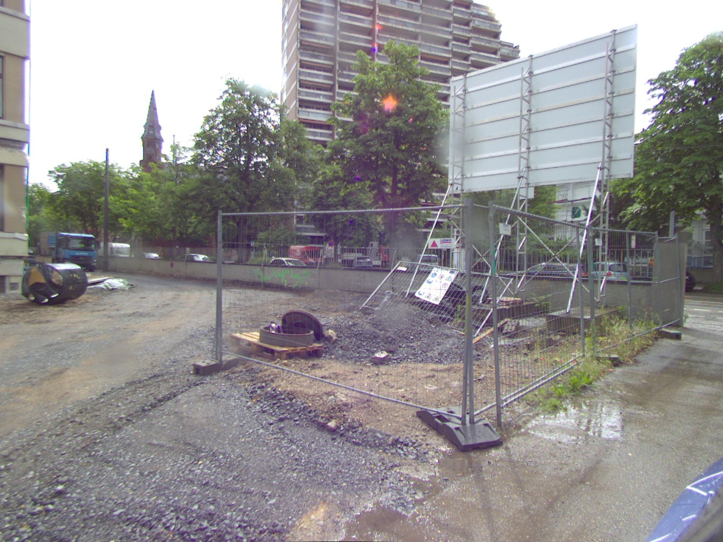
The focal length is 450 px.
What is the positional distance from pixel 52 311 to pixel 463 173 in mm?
11917

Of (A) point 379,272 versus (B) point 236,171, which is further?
(B) point 236,171

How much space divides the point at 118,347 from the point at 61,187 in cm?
5186

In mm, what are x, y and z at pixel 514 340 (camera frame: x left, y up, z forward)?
(-2910, -1272, 8729)

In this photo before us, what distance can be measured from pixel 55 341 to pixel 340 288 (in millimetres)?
11427

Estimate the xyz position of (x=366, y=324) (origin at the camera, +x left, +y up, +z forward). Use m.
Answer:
(-0.07, -0.82, 7.22)

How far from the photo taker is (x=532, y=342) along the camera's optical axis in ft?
25.8

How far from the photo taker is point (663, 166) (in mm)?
24923

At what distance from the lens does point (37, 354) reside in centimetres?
637

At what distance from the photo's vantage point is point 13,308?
11061mm

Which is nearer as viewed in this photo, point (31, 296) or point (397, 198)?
point (31, 296)

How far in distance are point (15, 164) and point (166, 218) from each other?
59.6 ft

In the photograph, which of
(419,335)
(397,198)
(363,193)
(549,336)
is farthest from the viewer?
(363,193)

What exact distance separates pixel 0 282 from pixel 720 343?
22.6m

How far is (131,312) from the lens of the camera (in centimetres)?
1106

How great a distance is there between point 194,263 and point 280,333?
69.6 ft

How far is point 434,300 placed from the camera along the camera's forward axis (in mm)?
11166

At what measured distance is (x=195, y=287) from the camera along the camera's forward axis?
20739mm

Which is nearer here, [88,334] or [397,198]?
[88,334]

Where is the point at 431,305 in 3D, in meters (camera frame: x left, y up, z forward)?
(-1.76, -0.82, 11.39)

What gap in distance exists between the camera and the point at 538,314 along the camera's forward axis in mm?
11768

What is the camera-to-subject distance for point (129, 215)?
1391 inches

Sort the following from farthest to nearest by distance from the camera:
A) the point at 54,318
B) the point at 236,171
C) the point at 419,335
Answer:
the point at 236,171, the point at 54,318, the point at 419,335
